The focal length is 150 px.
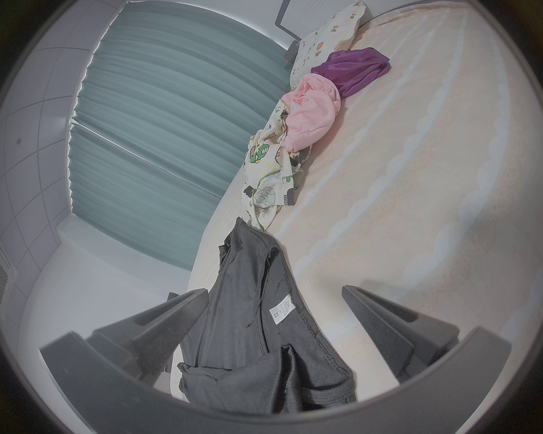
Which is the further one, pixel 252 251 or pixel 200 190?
pixel 200 190

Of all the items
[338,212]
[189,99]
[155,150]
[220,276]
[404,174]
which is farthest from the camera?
[155,150]

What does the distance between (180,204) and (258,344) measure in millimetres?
1866

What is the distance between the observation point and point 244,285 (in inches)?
9.52

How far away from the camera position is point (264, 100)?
1.170m

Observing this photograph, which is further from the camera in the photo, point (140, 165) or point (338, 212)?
point (140, 165)

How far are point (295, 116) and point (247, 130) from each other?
1.280 m

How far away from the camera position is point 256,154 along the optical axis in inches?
10.13

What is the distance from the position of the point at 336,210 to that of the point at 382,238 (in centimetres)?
6.2

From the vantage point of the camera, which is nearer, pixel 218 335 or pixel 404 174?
pixel 404 174

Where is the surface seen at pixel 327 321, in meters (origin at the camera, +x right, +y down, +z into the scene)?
(0.048, 0.091, 0.106)

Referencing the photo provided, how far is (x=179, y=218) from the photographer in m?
1.735

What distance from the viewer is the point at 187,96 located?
1.006 meters

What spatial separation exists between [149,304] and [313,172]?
102.63 inches

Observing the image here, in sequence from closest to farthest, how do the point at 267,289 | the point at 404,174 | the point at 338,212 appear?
the point at 404,174, the point at 338,212, the point at 267,289

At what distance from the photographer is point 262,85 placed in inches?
42.97

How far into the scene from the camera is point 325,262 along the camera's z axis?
13.8cm

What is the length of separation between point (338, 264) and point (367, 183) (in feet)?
0.286

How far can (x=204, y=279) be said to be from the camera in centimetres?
56.6

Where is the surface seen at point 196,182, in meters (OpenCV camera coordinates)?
(-0.829, -0.380, 1.505)

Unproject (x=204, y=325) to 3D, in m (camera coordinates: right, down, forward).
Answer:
(-0.175, 0.287, 0.313)

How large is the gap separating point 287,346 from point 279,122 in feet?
1.206

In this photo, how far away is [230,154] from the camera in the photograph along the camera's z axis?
55.19 inches
